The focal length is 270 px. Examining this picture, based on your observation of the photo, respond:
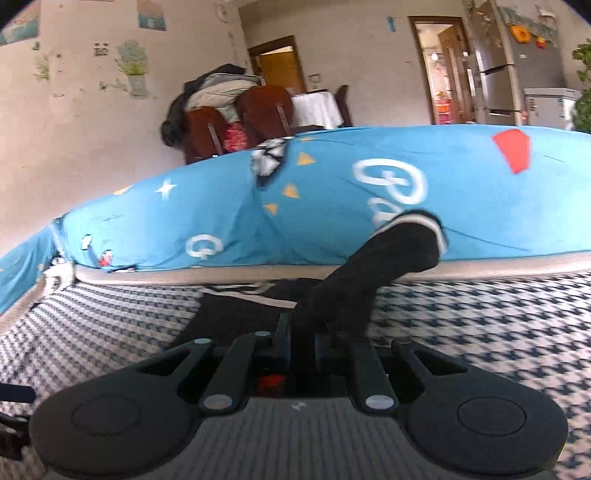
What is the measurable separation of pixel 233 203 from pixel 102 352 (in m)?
0.292

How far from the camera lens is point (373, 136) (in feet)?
1.022

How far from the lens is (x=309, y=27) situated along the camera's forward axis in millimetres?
2980

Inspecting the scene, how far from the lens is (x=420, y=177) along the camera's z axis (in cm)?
29.3

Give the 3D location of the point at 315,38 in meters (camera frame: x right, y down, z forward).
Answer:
(0.256, -3.149, 3.067)

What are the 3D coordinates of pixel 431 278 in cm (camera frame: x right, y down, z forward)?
(15.4, 2.5, 28.8)

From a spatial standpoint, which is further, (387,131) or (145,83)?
(145,83)

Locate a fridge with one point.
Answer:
(517, 70)

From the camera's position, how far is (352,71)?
3.194 m

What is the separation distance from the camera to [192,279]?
41.3cm

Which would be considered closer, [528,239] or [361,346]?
[361,346]

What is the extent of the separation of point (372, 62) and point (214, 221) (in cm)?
392.3

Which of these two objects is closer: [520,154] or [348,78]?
[520,154]

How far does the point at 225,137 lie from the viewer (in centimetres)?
155.7

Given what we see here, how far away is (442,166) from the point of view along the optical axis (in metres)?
0.281

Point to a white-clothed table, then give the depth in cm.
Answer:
(318, 109), 163.2 cm

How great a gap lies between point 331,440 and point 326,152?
0.331 m

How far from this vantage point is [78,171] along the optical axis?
985mm

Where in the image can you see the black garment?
(369, 270)

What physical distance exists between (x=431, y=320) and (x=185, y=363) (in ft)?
0.764
